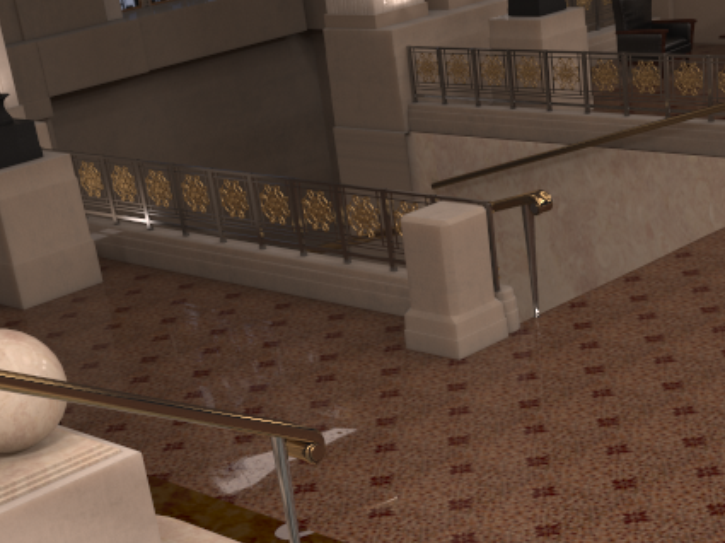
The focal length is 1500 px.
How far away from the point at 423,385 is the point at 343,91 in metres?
7.78

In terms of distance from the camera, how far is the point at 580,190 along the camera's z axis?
14091 mm

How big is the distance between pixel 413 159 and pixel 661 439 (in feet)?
27.6

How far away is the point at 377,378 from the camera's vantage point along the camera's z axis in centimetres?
885

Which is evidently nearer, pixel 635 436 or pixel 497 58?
pixel 635 436

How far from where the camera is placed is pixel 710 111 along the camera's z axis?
12.6m

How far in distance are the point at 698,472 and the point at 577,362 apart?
5.64 feet

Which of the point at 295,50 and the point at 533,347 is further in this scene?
the point at 295,50

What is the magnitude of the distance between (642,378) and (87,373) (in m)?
3.53

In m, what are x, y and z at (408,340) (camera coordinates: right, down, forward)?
(0.28, 0.42, 9.26)

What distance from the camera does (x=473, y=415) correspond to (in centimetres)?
810

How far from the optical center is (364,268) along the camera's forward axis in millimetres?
10141

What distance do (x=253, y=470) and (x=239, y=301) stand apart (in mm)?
3050

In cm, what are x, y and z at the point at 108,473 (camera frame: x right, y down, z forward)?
(-100, 78, 592)

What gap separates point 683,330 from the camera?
8958 millimetres

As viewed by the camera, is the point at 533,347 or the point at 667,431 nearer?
the point at 667,431

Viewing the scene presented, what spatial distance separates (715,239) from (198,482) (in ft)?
15.1

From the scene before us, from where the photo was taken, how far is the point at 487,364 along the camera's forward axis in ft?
29.0

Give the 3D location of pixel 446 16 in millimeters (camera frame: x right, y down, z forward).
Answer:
(847, -2475, 15785)

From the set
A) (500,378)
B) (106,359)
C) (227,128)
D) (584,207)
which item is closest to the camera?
(500,378)

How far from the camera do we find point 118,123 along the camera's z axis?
22.0 meters

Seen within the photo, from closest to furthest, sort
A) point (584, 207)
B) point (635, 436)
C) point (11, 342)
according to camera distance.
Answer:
point (11, 342) < point (635, 436) < point (584, 207)

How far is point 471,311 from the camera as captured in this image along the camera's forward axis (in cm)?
903
